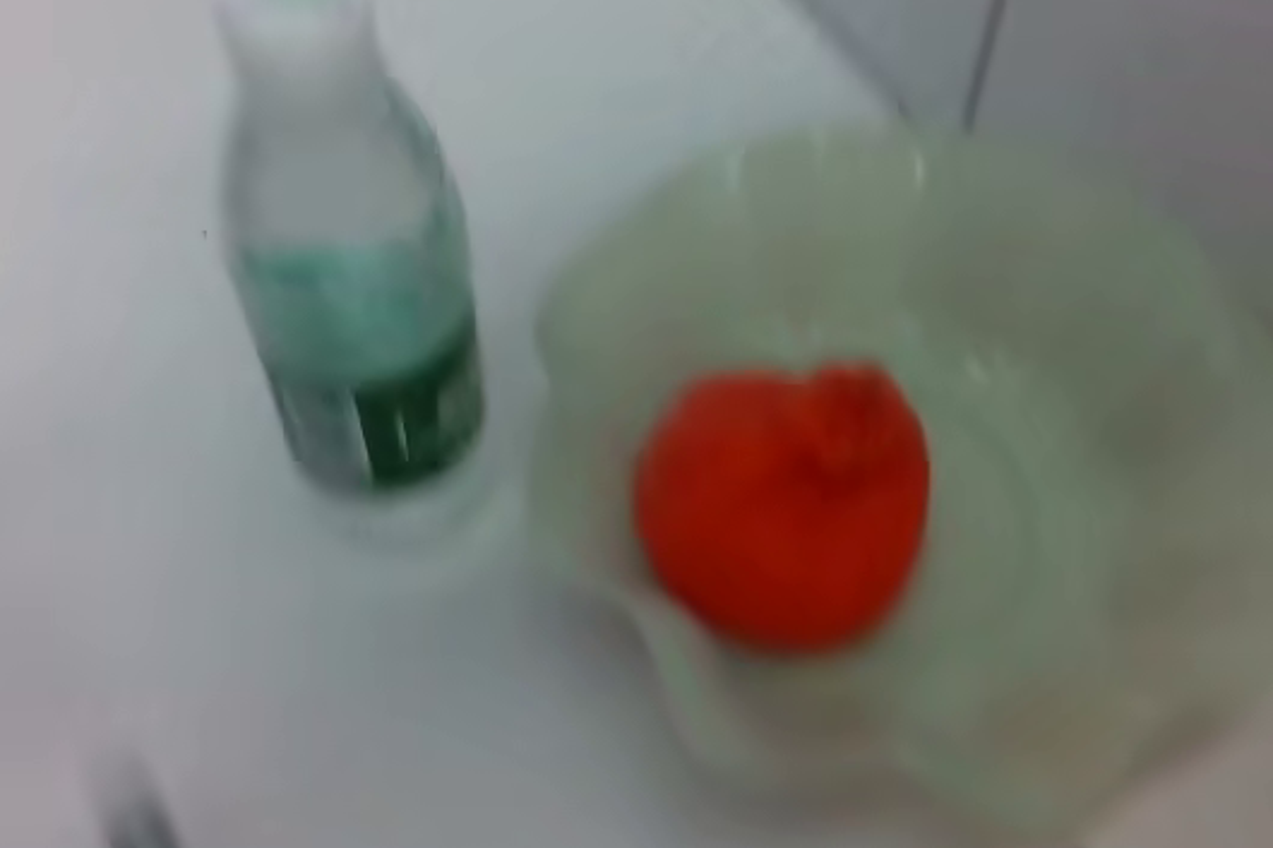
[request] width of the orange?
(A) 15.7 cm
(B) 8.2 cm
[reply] B
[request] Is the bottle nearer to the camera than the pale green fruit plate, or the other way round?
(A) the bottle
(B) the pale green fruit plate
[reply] A
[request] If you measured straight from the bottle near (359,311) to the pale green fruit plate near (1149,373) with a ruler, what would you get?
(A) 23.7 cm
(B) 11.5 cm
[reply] A
